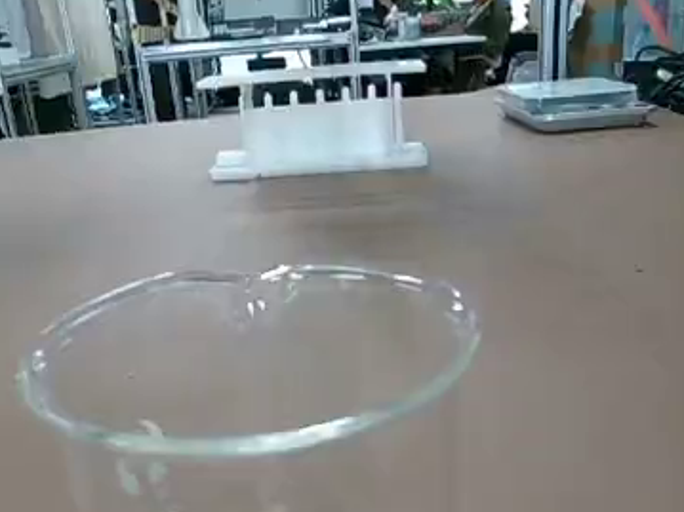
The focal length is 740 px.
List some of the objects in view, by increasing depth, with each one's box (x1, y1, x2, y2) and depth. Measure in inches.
1. white plastic pipette rack: [196, 59, 429, 181]; 29.3 in
2. gray plastic tray: [495, 97, 657, 133]; 33.6 in

